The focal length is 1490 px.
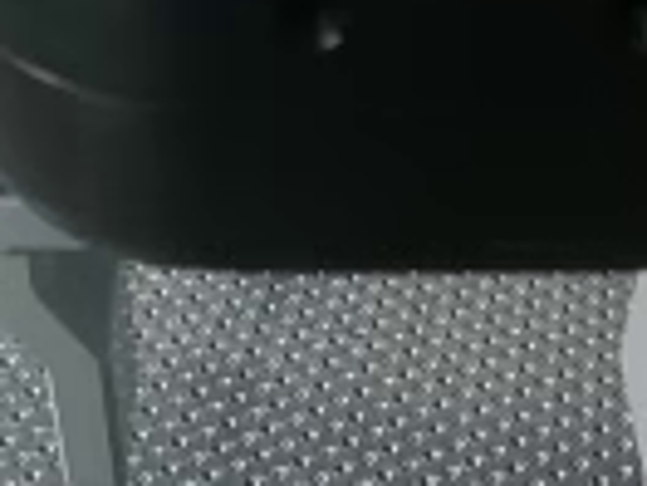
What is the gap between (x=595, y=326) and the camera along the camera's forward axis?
2.656ft

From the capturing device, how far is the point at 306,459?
2.305ft

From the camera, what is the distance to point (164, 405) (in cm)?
72.9

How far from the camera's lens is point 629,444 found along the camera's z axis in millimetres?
726

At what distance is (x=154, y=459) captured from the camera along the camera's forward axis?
0.695 m

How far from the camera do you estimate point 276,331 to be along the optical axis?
2.588ft

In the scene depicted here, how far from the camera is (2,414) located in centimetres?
71.6

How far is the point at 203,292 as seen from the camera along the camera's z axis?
0.816 meters
